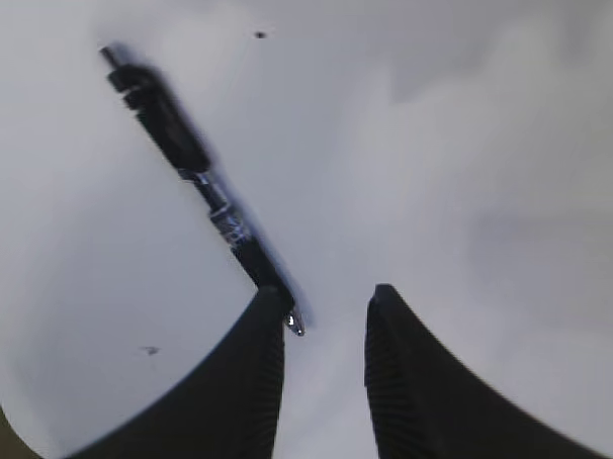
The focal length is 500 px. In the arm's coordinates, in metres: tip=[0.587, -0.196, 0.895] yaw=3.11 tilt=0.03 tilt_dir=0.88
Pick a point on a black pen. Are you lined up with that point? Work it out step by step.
Black pen: pixel (147, 97)
Going straight down, the gripper lands at: (320, 156)
Error right in the image ≈ -0.068 m
Error up in the image ≈ 0.026 m
Image right, in the arm's axes = (cos(yaw), sin(yaw)) = (cos(3.11), sin(3.11)) = (-1.000, 0.032)
Image up, in the arm's axes = (-sin(yaw), cos(yaw)) = (-0.032, -1.000)
Move = error right × image right + error up × image up = -0.068 × (-1.000, 0.032) + 0.026 × (-0.032, -1.000) = (0.067, -0.028) m
Target = tip + move = (0.587, -0.196) + (0.067, -0.028) = (0.654, -0.224) m
Distance to move = √(0.067² + (-0.028)²) = 0.073 m
Lined up (within 0.02 m)? 0.073 ≥ 0.02, so no
